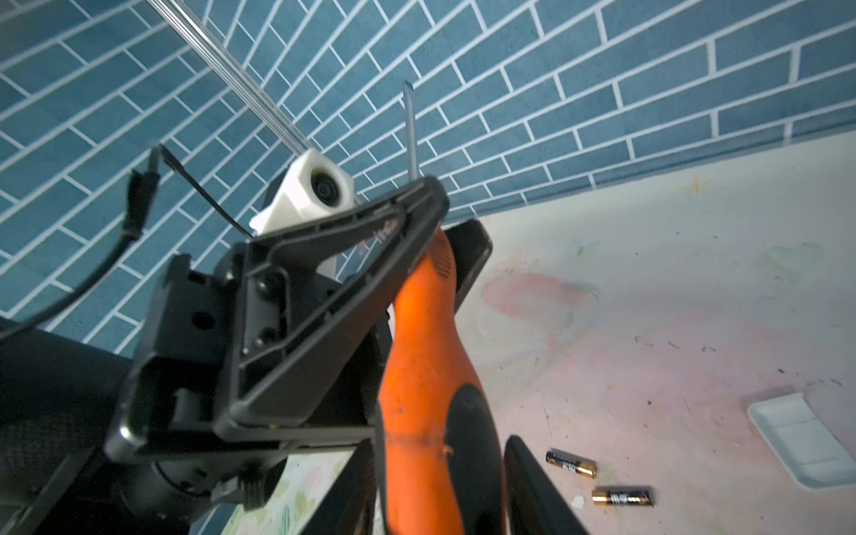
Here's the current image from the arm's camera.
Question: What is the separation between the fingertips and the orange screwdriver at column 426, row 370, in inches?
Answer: 1.4 inches

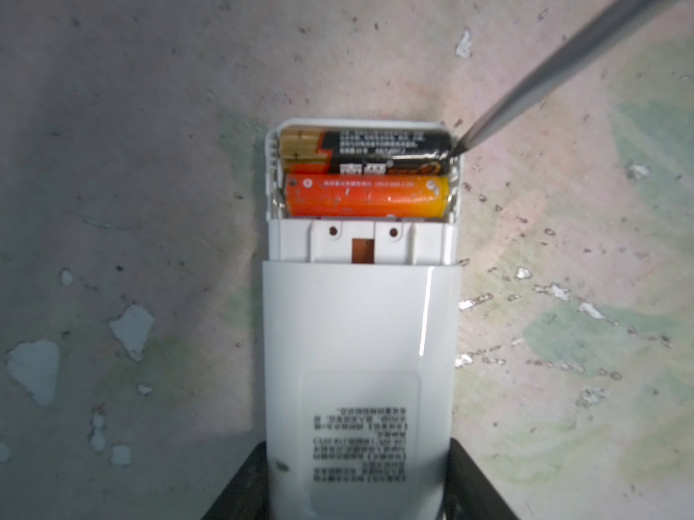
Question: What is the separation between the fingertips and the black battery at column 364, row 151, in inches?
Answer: 3.4 inches

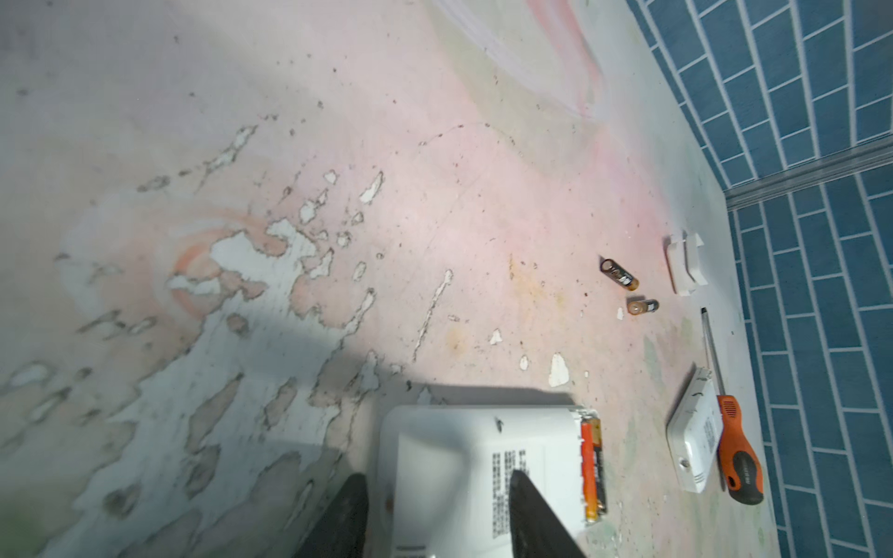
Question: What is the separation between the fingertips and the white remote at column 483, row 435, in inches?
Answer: 1.1 inches

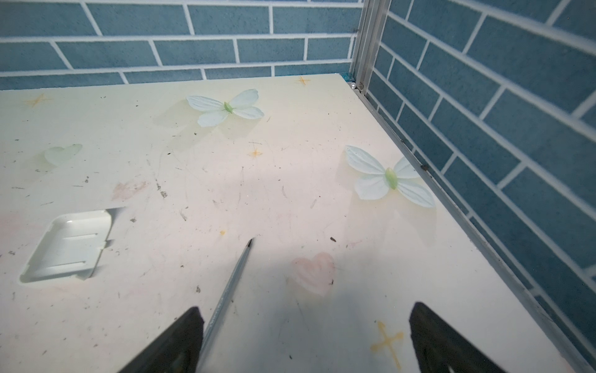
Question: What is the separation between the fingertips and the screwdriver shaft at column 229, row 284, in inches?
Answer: 3.4 inches

